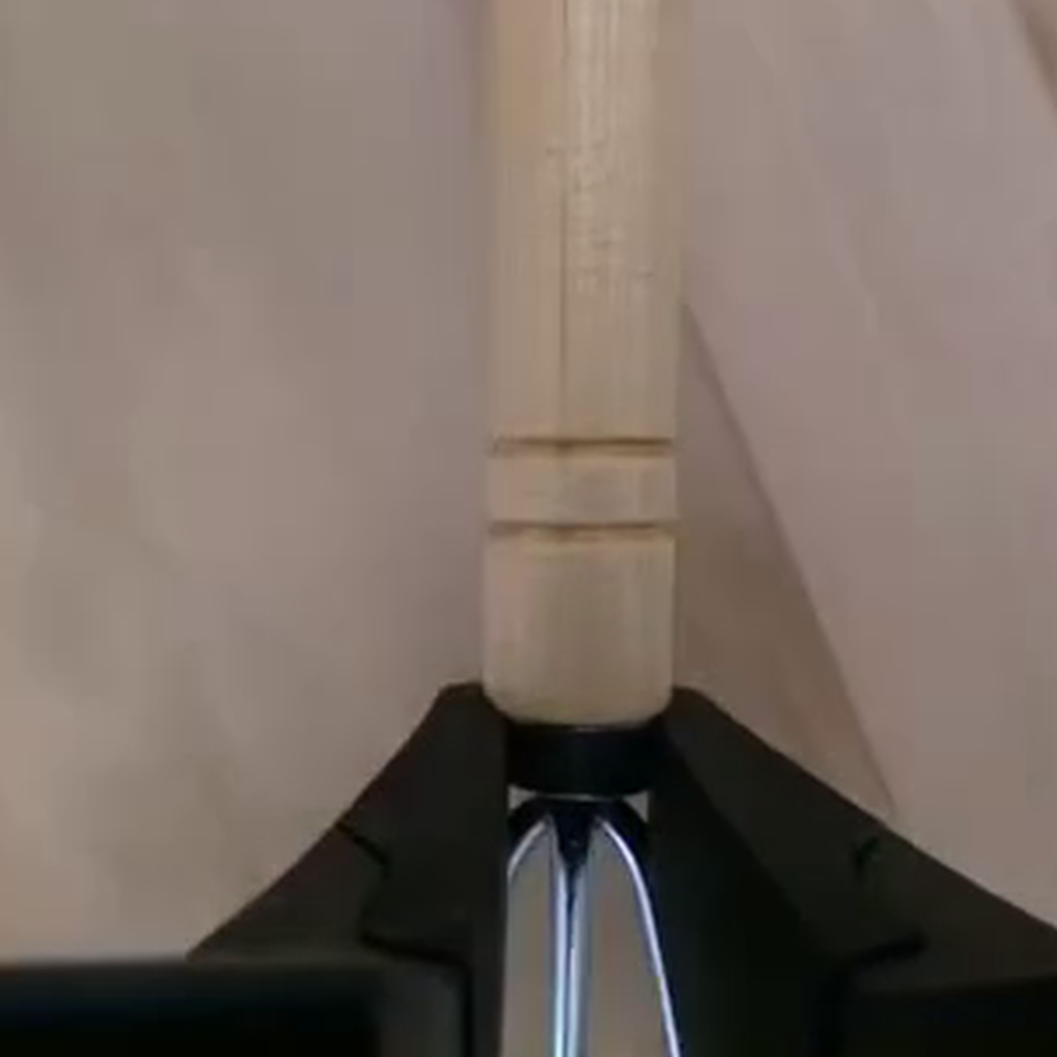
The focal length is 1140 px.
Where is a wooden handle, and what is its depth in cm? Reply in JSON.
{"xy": [624, 274], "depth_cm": 9.2}
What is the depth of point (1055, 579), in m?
0.120
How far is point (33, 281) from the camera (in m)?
0.128
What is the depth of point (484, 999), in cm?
7.5
